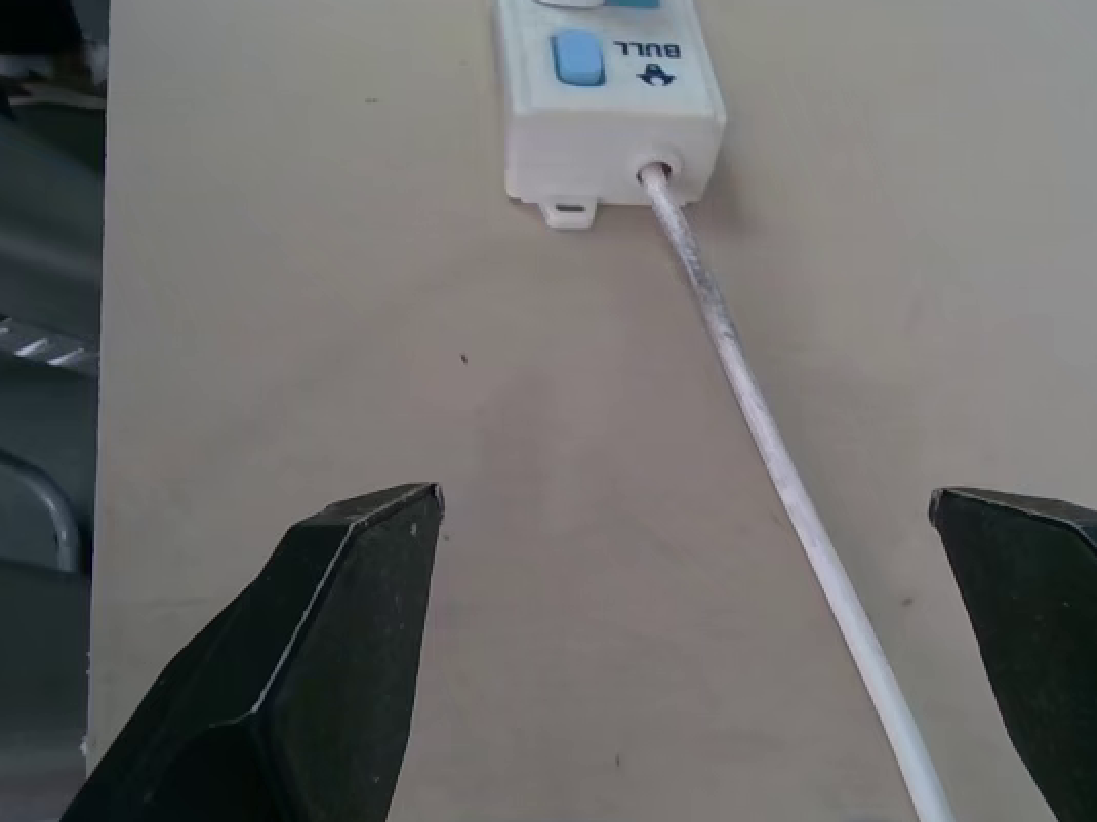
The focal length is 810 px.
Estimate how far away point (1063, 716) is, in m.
0.08
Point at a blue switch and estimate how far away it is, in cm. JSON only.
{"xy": [579, 52], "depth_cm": 21.2}
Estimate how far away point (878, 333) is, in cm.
25.2
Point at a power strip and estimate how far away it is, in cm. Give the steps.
Location: (610, 85)
Edge pixels: (503, 88), (709, 69)
Apparent span = sqrt((709 - 503)**2 + (88 - 69)**2) = 207 px
Real span ~ 5.9 cm
Distance from the camera = focal length * real span / apparent span = 810 * 5.9 / 207 = 23.1 cm
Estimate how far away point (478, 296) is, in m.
0.23
